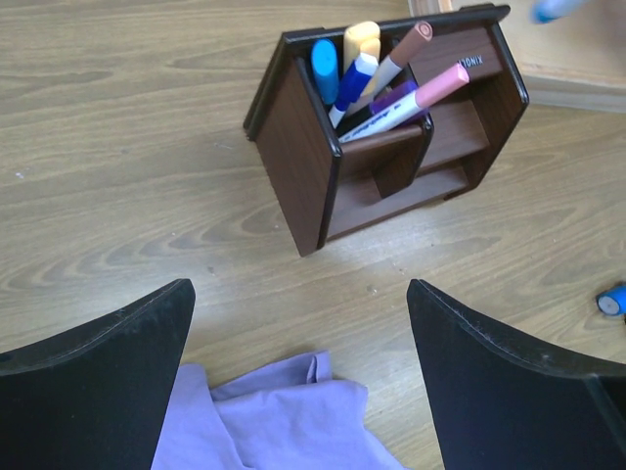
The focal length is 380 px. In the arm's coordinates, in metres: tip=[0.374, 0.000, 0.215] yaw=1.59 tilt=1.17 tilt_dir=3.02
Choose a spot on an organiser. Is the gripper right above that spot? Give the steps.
Organiser: pixel (335, 188)
Where the gripper would land: (239, 320)
Error right in the picture ≈ 0.049 m
Error up in the picture ≈ 0.082 m
Picture right, in the arm's axes = (cos(yaw), sin(yaw)) = (cos(1.59), sin(1.59)) = (-0.019, 1.000)
Picture up, in the arm's axes = (-sin(yaw), cos(yaw)) = (-1.000, -0.019)
Move = error right × picture right + error up × picture up = 0.049 × (-0.019, 1.000) + 0.082 × (-1.000, -0.019) = (-0.083, 0.047) m
Target = tip + move = (0.374, 0.000) + (-0.083, 0.047) = (0.291, 0.047) m
Distance to move = √((-0.083)² + 0.047²) = 0.095 m
Lined up (within 0.02 m)? 0.095 ≥ 0.02, so no
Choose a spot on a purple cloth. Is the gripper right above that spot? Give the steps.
Purple cloth: pixel (284, 416)
Where the gripper would land: (239, 320)
Error right in the picture ≈ 0.035 m
Error up in the picture ≈ -0.075 m
Picture right, in the arm's axes = (cos(yaw), sin(yaw)) = (cos(1.59), sin(1.59)) = (-0.019, 1.000)
Picture up, in the arm's axes = (-sin(yaw), cos(yaw)) = (-1.000, -0.019)
Move = error right × picture right + error up × picture up = 0.035 × (-0.019, 1.000) + (-0.075) × (-1.000, -0.019) = (0.074, 0.036) m
Target = tip + move = (0.374, 0.000) + (0.074, 0.036) = (0.448, 0.036) m
Distance to move = √(0.074² + 0.036²) = 0.082 m
Lined up (within 0.02 m)? 0.082 ≥ 0.02, so no
